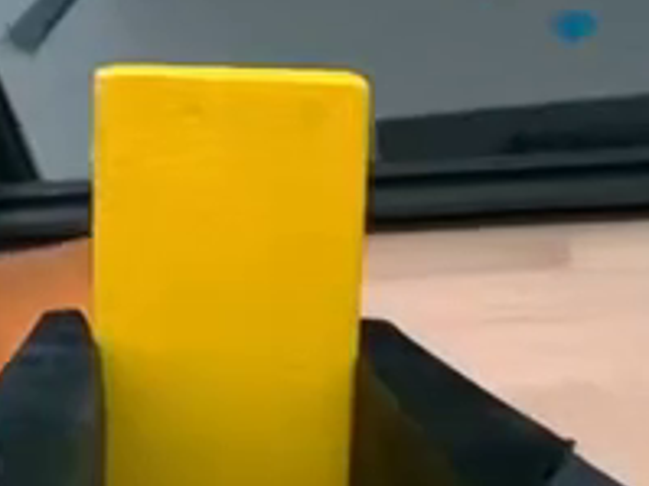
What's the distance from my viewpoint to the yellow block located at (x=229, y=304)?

9.9 centimetres.

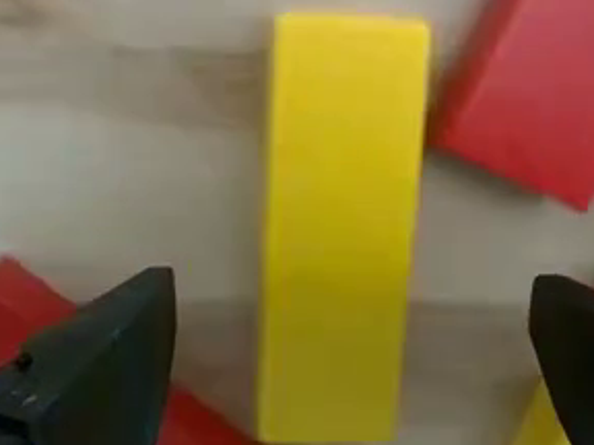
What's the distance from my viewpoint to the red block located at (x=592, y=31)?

10.4 centimetres.

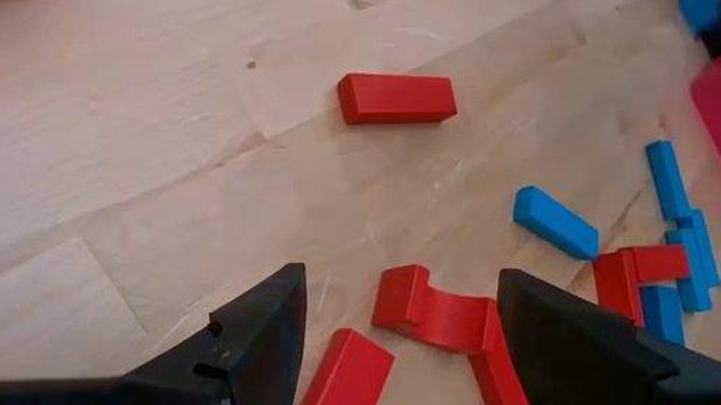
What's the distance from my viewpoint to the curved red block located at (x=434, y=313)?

24.2 centimetres.

